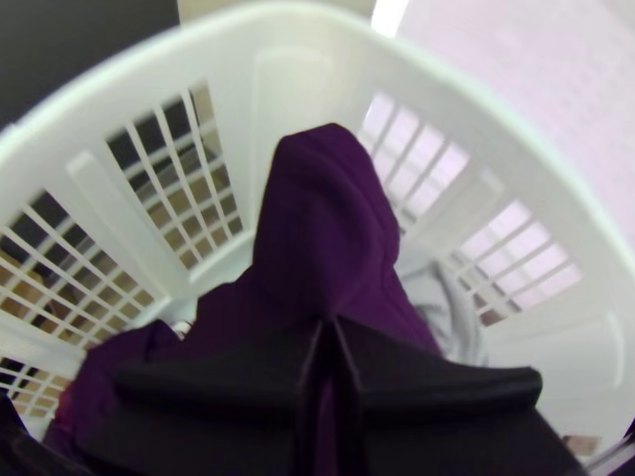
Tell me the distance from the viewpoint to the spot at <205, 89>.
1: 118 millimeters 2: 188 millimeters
2: 188 millimeters
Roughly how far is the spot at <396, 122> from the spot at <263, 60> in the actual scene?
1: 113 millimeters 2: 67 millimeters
1: 113 millimeters
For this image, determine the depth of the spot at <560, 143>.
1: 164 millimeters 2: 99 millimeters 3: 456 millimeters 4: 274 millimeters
4: 274 millimeters
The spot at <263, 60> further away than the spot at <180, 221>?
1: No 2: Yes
1: No
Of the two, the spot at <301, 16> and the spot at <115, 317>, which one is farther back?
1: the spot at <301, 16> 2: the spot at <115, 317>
2: the spot at <115, 317>
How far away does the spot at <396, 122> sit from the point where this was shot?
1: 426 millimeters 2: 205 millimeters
2: 205 millimeters
